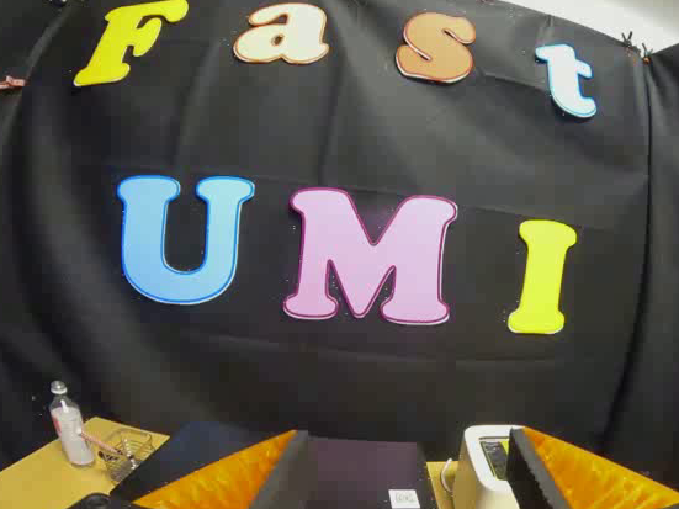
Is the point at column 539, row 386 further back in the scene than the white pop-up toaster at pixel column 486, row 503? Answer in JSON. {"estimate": true}
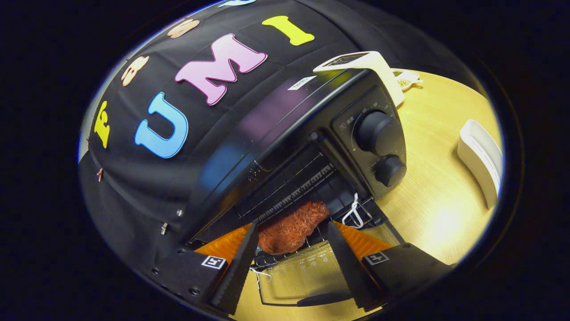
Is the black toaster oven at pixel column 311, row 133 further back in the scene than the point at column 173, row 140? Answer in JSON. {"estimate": false}
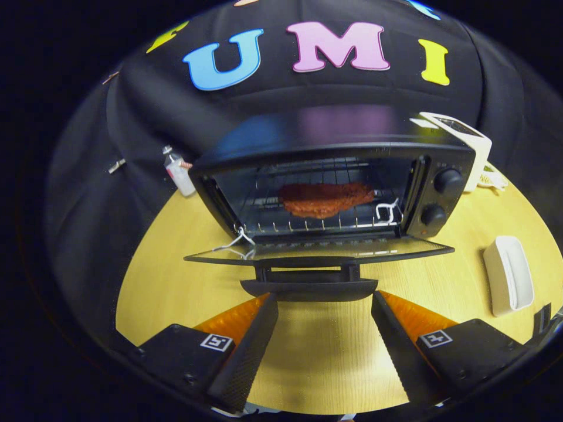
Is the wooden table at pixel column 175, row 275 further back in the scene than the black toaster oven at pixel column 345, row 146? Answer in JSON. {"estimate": true}
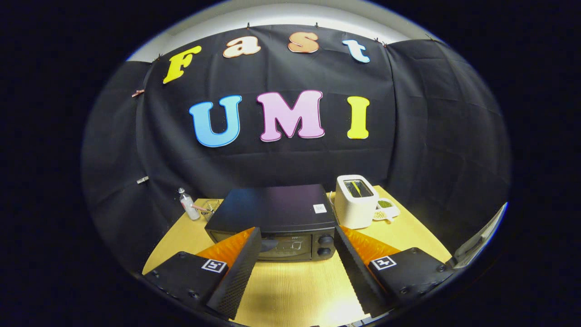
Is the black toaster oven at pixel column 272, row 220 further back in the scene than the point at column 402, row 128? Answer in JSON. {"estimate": false}
